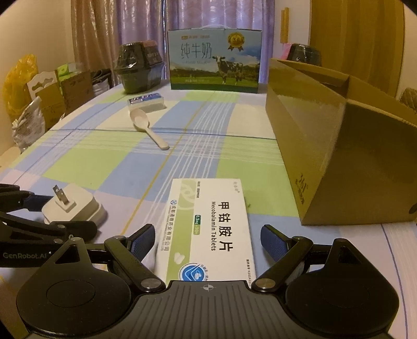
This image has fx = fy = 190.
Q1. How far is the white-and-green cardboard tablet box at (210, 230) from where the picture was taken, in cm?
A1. Approximately 13.1 cm.

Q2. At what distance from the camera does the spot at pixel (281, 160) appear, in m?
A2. Approximately 0.277 m.

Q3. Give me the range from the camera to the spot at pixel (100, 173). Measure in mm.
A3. Approximately 255 mm.

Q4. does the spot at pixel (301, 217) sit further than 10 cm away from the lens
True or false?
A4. True.

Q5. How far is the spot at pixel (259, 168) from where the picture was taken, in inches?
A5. Approximately 10.3 in.

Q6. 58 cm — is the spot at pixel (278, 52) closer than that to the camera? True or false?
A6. False.

